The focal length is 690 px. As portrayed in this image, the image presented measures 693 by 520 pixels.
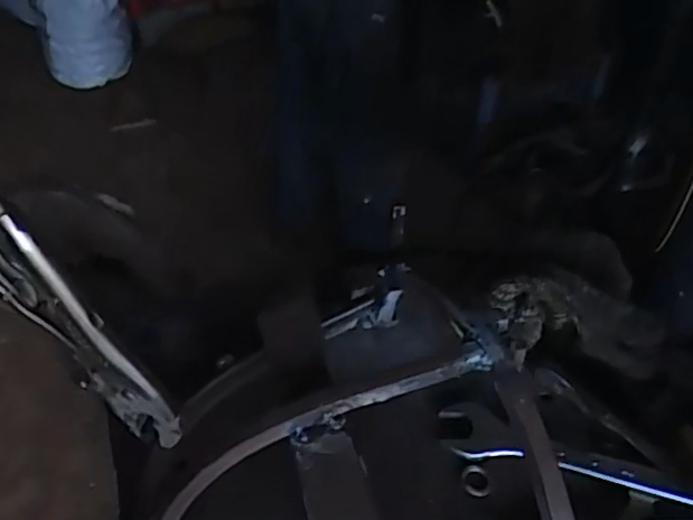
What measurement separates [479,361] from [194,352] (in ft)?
0.782

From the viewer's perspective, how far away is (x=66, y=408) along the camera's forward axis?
1428 millimetres

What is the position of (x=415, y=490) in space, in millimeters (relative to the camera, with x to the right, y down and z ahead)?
(40, 133, 396)

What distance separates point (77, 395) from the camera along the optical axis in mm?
1445

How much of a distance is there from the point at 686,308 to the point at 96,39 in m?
2.180

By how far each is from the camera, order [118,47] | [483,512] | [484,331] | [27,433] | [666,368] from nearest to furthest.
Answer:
[484,331] < [483,512] < [666,368] < [27,433] < [118,47]

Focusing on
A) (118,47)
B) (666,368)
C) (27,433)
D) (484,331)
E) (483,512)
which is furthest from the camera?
(118,47)

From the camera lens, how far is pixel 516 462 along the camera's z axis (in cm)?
40.5

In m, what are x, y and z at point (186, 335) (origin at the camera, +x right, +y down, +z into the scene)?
(-0.111, 0.052, 0.475)

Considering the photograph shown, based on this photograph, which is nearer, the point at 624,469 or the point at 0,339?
the point at 624,469

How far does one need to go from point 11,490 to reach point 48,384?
0.752 feet

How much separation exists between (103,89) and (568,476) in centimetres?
230.3

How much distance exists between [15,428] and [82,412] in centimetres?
13.3

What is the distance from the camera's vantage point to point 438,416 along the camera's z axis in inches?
16.77

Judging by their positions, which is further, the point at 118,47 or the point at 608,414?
the point at 118,47

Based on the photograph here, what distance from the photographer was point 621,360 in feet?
1.387

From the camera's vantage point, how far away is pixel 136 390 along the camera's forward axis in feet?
1.135

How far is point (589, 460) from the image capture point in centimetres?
39.9

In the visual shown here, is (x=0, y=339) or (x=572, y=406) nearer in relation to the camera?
(x=572, y=406)

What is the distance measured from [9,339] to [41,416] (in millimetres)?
202

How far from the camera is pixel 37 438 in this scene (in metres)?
1.387

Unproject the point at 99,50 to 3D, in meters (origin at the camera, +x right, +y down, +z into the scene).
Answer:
(-0.812, -0.685, 2.254)

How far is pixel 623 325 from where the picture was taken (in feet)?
1.314
